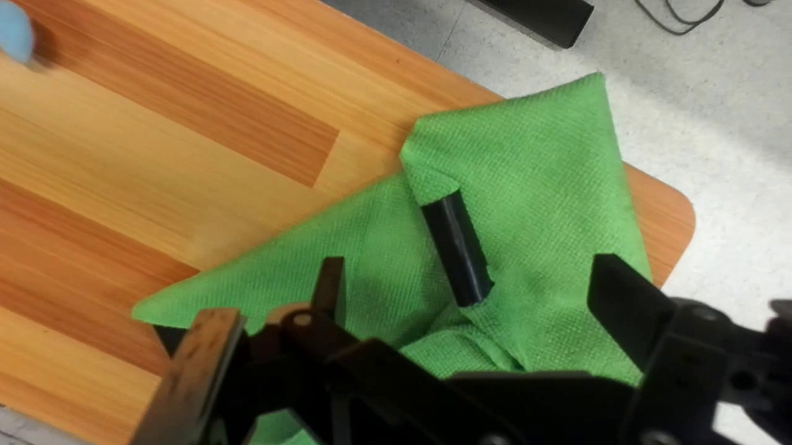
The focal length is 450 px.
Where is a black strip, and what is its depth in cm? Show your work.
Position in the image: (456, 247)
Opposite edges: (440, 199), (479, 302)
Size in pixels = √((479 - 440)² + (302 - 199)²) = 110 px
True size ≈ 5.1 cm
Depth = focal length · true size / size in pixels = 450 · 5.1 / 110 = 20.9 cm
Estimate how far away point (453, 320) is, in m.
0.22
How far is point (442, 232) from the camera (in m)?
0.20
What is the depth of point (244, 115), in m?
0.21
